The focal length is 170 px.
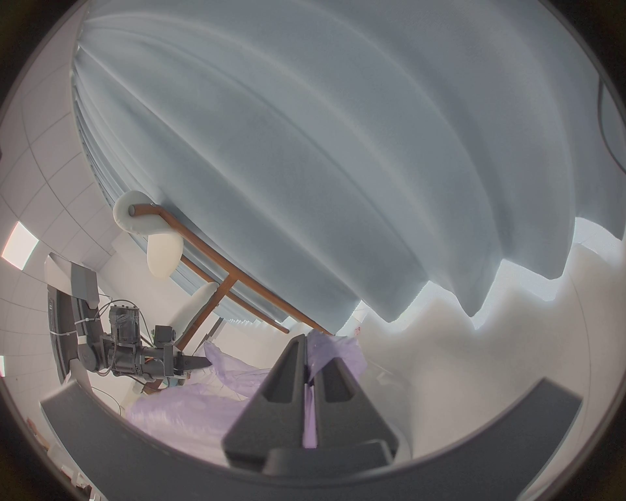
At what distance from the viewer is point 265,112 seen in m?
0.24

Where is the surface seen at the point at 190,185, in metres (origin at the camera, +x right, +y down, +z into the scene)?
(-0.312, -0.167, 0.360)

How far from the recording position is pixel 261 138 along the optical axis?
25.2 centimetres

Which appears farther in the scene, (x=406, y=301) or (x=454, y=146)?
(x=406, y=301)

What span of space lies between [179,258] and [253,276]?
0.38 m

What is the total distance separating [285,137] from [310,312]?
0.44m

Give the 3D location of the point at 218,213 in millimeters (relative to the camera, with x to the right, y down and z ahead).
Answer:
(-235, -95, 388)

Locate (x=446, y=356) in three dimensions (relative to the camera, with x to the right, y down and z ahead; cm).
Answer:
(25.5, 20.1, 23.2)

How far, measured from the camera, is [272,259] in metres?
0.44

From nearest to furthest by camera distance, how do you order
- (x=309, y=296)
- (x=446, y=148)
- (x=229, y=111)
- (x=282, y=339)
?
(x=446, y=148) → (x=229, y=111) → (x=309, y=296) → (x=282, y=339)

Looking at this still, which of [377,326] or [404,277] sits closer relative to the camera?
[404,277]

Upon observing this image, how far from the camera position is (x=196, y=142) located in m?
0.24

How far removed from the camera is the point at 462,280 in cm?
19.9

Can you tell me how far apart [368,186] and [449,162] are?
130mm

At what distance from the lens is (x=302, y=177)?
0.899 ft

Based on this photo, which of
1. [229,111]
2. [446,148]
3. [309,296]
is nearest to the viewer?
[446,148]

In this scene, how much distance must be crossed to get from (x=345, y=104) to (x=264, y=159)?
0.592 ft

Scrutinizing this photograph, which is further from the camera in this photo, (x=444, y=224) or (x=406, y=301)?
(x=406, y=301)

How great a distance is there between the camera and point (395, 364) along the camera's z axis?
309 millimetres

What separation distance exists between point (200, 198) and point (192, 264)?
368 mm

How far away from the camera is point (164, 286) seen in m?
2.28

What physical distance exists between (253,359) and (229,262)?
0.73 meters

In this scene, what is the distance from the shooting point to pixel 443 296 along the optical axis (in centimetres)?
31.8
